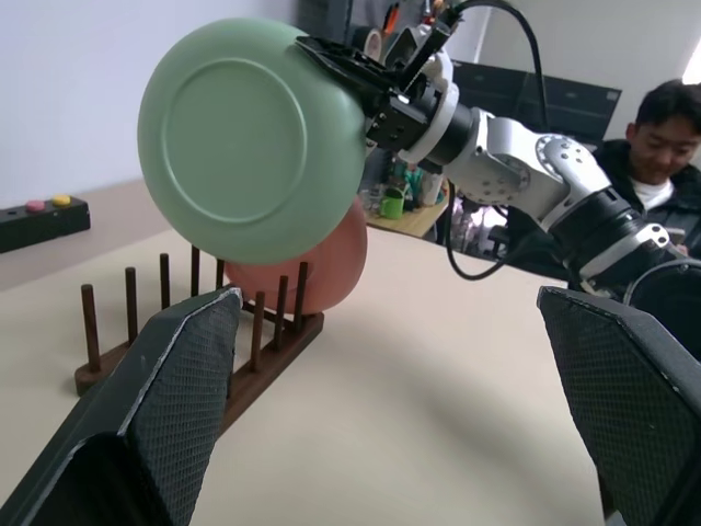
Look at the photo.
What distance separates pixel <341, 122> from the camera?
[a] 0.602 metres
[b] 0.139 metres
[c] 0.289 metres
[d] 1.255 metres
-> [c]
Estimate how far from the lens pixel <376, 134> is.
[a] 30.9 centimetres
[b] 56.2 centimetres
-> [a]
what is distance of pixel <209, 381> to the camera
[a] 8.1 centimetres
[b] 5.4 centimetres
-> [a]
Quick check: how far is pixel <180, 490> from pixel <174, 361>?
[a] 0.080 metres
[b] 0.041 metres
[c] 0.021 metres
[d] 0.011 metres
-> [c]
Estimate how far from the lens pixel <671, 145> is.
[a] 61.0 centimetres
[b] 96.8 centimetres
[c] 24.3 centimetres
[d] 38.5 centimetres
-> [b]
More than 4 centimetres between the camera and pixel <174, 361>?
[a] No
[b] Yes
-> [b]
